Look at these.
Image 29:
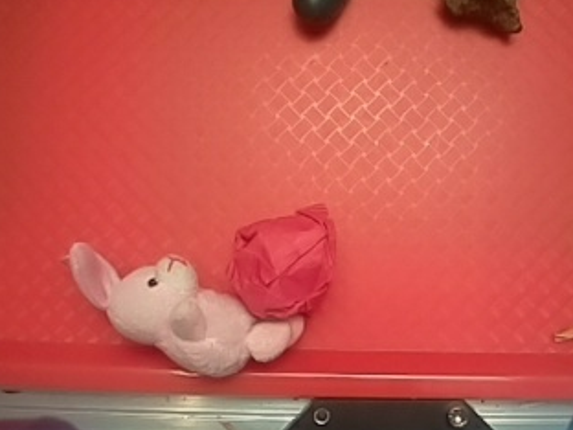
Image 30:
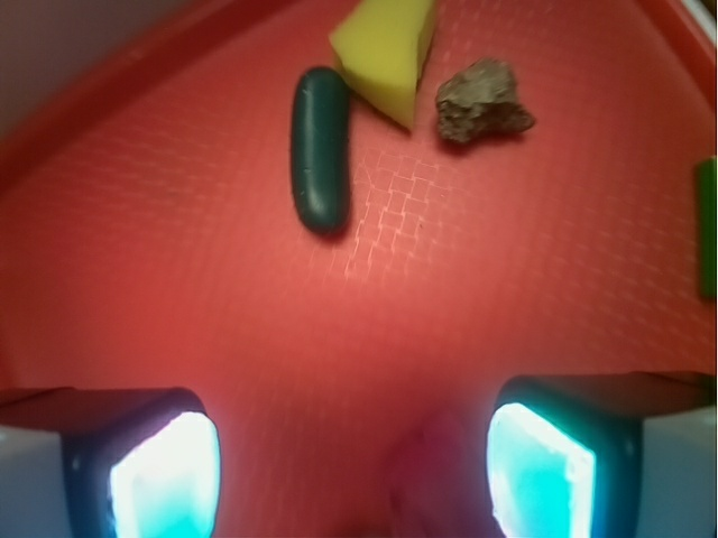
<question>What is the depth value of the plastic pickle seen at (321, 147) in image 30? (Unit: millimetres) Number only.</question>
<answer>154</answer>
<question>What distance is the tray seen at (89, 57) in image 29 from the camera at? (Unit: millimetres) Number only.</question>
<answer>296</answer>
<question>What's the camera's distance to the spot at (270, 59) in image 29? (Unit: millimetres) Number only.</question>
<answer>291</answer>
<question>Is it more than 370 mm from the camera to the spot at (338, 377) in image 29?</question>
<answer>No.</answer>
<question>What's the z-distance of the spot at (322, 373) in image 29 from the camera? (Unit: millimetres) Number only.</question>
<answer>262</answer>
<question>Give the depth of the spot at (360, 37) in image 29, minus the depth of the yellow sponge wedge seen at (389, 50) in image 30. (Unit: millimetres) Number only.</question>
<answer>146</answer>
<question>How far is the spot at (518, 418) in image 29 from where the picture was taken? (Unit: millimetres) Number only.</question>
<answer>270</answer>
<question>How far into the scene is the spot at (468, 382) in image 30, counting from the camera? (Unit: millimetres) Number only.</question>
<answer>159</answer>
